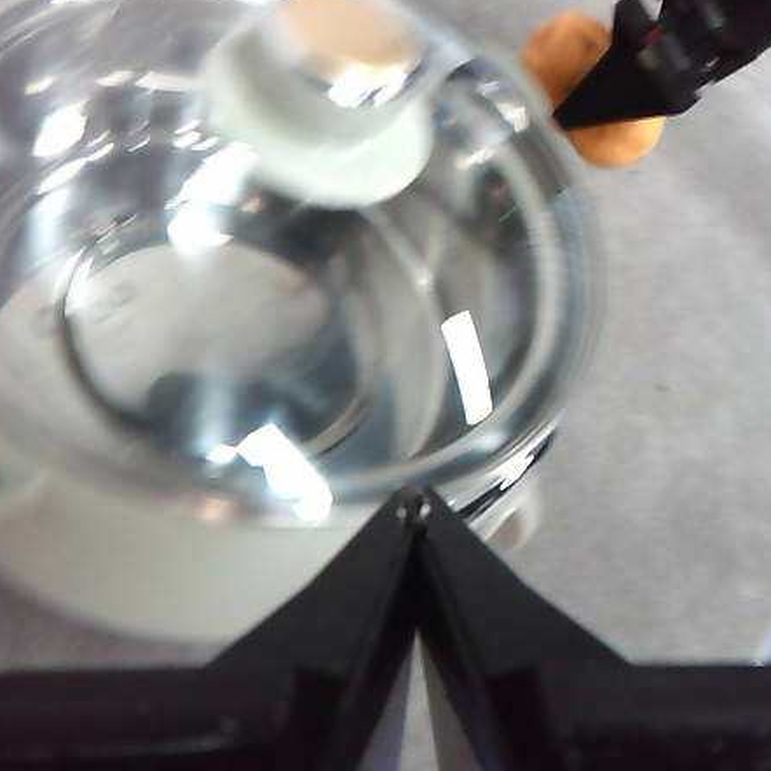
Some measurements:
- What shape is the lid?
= Round and domed
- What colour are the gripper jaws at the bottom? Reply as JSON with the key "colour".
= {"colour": "black"}
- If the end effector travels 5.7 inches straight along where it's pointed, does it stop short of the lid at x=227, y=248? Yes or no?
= yes
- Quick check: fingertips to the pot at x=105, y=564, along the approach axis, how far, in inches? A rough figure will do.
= 3
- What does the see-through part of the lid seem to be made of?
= It seems to be made of clear glass or plastic.
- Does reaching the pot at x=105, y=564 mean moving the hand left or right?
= left
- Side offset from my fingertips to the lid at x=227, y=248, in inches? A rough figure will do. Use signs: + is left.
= 3
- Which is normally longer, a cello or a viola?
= A cello
